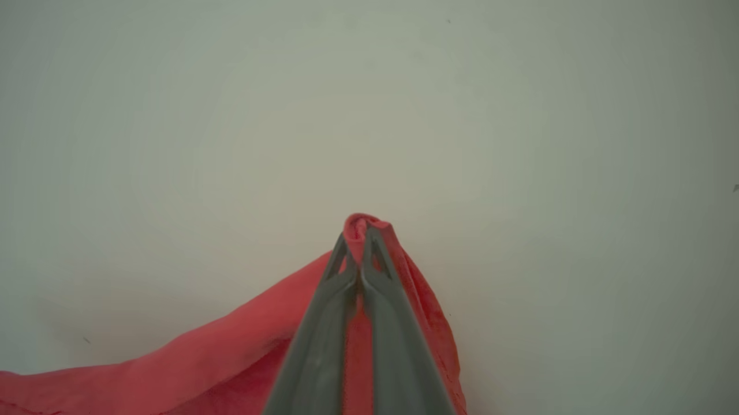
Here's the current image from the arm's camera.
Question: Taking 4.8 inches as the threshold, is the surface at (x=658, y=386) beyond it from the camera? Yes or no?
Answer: Yes

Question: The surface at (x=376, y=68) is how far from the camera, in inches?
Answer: Approx. 7.1 inches

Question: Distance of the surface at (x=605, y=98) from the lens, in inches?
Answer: Approx. 6.7 inches

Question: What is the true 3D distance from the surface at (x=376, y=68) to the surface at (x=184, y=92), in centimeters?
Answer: Approx. 16.2 centimeters

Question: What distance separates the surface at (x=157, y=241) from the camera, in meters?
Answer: Approx. 0.237 meters

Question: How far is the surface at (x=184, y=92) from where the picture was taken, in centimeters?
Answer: Approx. 22.5 centimeters

